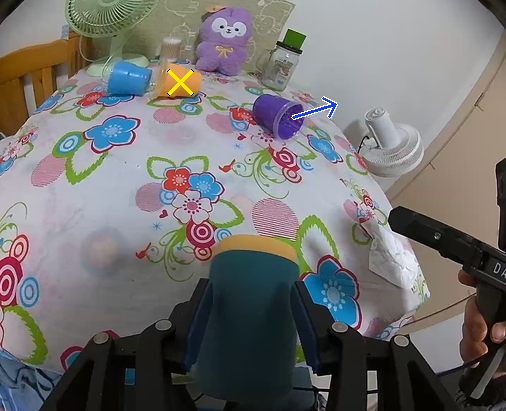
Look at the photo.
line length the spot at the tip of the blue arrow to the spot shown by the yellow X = 67.7 cm
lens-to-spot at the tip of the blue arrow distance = 77.0 cm
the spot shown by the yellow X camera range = 31.4 cm
